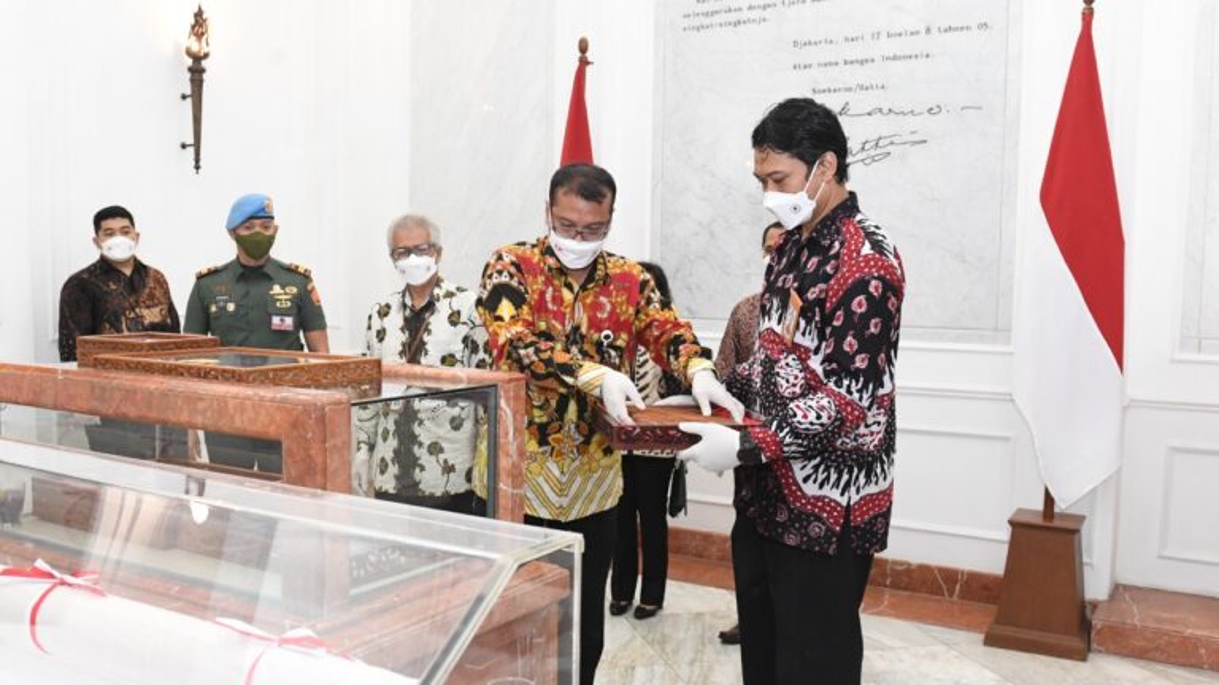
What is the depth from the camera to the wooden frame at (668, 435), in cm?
207.8
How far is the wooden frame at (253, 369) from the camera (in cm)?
133.9
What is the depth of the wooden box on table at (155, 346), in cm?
149.4
